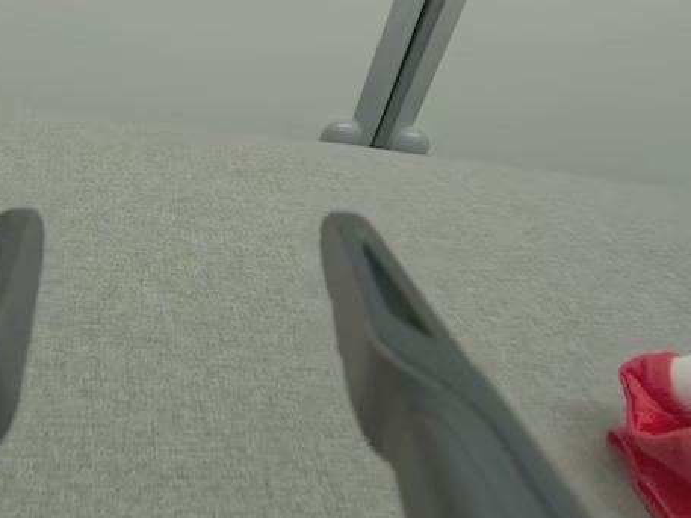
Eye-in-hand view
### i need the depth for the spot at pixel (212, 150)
37 centimetres

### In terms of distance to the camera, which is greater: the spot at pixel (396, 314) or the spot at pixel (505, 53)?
the spot at pixel (505, 53)

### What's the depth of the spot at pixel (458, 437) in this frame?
8 centimetres

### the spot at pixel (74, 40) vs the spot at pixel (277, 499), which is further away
the spot at pixel (74, 40)

